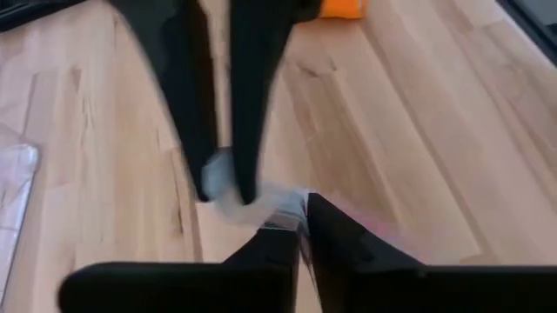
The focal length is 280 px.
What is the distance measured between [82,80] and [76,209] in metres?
0.184

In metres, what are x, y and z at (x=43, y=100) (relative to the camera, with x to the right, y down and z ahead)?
(-0.320, -0.079, 0.376)

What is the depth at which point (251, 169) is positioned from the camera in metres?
0.084

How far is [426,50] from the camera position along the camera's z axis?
295mm

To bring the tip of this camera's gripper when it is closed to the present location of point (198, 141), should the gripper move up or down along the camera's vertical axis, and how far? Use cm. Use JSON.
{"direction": "up", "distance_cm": 2.4}

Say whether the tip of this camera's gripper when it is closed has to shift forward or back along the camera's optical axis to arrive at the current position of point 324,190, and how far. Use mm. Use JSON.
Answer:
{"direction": "forward", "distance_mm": 147}

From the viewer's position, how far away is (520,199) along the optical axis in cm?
22.4

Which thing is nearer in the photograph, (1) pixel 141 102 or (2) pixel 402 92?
(2) pixel 402 92

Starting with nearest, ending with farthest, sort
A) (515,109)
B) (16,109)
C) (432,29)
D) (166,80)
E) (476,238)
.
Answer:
(166,80)
(476,238)
(515,109)
(432,29)
(16,109)

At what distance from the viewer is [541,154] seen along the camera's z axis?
0.769ft

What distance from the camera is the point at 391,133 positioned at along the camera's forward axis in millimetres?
266

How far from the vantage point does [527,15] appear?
28.8cm

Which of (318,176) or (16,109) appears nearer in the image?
(318,176)

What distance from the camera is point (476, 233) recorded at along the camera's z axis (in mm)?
221

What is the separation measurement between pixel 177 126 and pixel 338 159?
204mm

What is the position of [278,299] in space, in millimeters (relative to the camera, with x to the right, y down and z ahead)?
(0, 18, 36)

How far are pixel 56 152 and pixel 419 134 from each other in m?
0.407

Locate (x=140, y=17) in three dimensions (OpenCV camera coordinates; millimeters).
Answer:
(-37, -37, 73)

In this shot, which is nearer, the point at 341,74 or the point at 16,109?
the point at 341,74

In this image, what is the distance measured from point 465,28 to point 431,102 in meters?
0.102

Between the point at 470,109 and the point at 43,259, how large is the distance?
0.443m

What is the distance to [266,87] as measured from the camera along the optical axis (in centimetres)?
8.2

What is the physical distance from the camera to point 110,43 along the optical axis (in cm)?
39.7

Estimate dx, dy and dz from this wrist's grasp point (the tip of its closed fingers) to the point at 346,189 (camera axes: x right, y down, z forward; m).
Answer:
(0.049, 0.008, 0.144)

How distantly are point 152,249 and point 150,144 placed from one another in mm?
115

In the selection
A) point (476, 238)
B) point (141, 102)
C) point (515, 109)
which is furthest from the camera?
point (141, 102)

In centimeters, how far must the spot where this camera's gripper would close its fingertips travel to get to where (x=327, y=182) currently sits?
15.4
